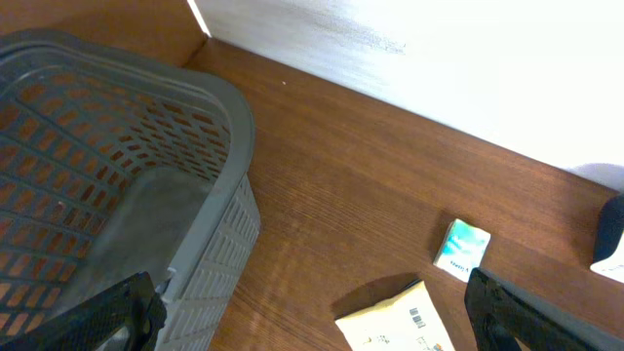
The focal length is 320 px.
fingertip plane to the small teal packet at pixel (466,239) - 0.302 m
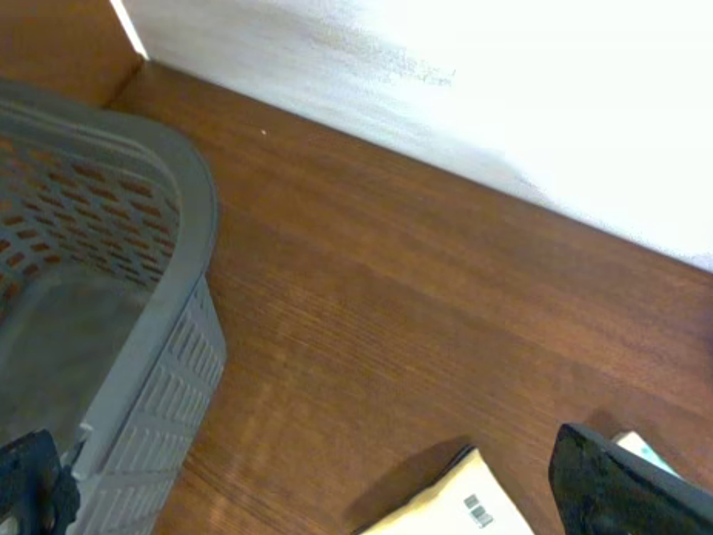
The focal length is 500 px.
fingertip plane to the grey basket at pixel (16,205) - 0.347 m
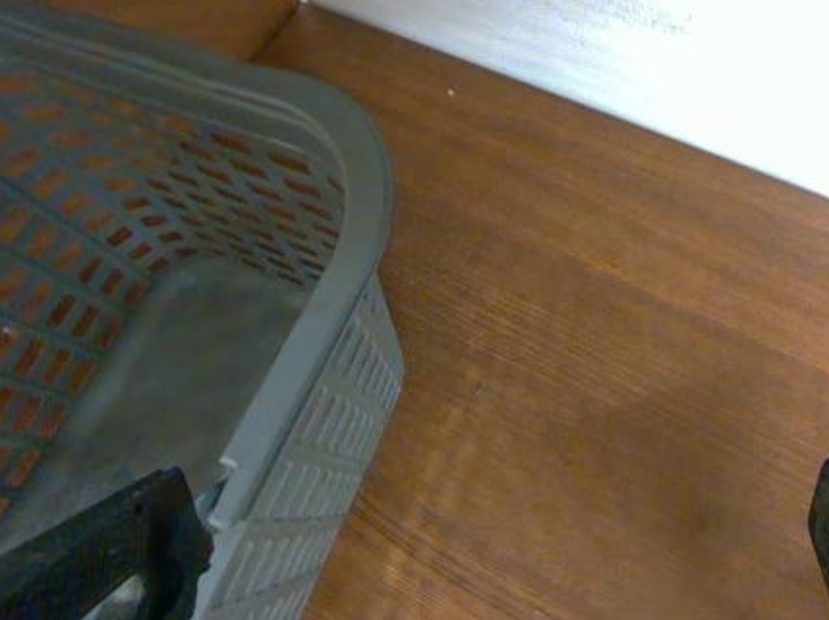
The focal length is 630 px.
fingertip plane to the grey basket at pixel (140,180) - 0.345 m
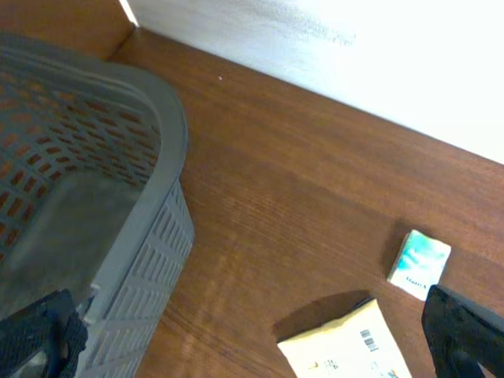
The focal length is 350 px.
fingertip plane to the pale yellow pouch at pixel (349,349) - 0.220 m
